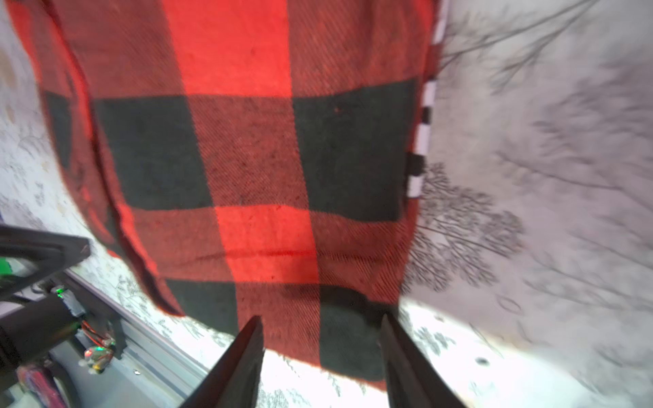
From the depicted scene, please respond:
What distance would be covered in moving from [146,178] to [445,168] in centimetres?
12.7

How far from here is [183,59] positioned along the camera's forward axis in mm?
82

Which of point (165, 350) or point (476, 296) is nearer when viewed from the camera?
point (476, 296)

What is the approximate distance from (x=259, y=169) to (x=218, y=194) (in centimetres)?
2.2

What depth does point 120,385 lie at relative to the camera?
356mm

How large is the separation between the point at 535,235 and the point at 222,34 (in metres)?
0.125

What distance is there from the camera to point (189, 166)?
0.096 metres

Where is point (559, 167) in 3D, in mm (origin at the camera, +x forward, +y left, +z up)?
(73, -75, 9)

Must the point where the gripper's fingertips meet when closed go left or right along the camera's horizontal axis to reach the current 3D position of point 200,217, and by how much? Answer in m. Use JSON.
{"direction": "left", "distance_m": 0.054}

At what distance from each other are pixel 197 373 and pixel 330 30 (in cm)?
29.6

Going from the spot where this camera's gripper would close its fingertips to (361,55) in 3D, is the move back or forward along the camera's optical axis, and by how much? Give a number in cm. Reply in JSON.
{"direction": "back", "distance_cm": 2.9}

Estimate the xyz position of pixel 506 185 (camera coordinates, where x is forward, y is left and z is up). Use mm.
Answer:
(80, -64, 5)

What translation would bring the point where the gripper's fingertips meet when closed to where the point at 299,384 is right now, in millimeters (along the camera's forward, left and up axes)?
(69, 16, -73)

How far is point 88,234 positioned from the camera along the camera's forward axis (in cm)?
25.5

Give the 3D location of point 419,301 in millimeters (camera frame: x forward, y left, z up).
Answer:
(106, -44, -44)

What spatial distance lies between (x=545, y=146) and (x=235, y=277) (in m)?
0.130

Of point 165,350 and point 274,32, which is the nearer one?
point 274,32

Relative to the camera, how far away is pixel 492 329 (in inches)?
3.74

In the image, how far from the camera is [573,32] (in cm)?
6.4

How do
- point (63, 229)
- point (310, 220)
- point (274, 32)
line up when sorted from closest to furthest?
point (274, 32) → point (310, 220) → point (63, 229)

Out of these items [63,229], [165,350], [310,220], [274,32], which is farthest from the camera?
[63,229]

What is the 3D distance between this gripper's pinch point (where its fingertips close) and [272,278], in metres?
0.030

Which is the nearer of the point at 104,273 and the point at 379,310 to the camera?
the point at 379,310

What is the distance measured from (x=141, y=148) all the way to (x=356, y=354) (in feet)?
0.412

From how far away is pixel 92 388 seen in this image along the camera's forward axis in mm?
452

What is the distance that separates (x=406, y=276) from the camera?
10.5 cm

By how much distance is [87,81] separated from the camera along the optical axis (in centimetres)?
9.7
